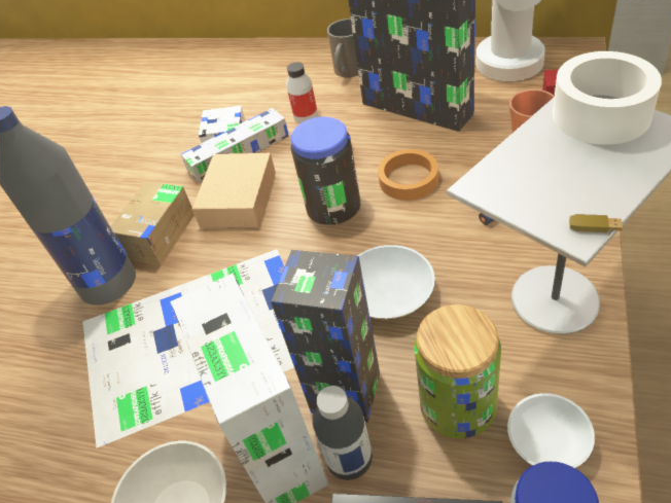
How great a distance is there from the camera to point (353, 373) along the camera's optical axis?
0.678 m

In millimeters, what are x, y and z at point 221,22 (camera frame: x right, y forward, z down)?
(-251, 1404, -508)

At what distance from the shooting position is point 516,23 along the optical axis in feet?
3.621

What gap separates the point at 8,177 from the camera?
30.41 inches

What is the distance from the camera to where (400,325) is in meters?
0.842

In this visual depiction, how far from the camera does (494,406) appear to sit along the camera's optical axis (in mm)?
707

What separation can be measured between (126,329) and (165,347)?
0.239 ft

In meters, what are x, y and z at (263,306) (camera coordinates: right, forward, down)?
(-0.100, 0.898, 0.077)

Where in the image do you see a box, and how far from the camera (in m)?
[237, 142], 1.097 m

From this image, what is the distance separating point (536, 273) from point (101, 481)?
0.605 m

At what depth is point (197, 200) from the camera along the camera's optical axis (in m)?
1.005

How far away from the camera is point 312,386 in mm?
722

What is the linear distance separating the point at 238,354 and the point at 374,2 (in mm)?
663

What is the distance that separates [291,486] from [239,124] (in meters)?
0.667

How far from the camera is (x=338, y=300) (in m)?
0.602
